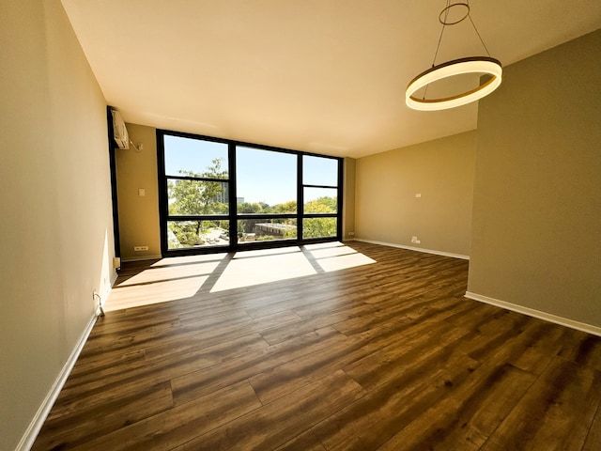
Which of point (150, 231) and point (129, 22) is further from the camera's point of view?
point (150, 231)

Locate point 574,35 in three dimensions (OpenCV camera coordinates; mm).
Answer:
(2476, -1720, 2035)

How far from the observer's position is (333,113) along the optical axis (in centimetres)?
382

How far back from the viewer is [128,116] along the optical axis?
4.05 meters

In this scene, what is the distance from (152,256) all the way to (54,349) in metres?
3.66

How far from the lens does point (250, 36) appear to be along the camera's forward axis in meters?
2.12

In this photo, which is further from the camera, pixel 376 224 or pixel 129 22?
pixel 376 224

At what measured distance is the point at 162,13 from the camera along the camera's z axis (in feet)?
6.18

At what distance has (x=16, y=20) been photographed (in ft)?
3.76

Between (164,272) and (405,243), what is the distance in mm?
5589

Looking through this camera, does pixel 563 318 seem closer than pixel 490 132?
Yes

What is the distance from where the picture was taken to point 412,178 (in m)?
5.81

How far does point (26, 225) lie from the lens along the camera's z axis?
1.14 m

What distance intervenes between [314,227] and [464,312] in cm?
470

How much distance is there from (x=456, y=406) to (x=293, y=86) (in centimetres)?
349

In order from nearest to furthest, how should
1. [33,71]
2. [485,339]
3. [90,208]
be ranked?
1. [33,71]
2. [485,339]
3. [90,208]

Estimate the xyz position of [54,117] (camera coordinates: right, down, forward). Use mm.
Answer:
(-1690, -740, 1549)

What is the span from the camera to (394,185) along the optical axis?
20.5 ft

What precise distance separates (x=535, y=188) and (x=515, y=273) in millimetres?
931

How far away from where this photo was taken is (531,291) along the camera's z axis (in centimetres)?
238

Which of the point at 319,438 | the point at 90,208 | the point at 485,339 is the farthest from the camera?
the point at 90,208

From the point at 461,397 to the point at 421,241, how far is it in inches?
193

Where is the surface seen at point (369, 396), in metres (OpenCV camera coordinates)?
(0.40, 1.00, 1.32)
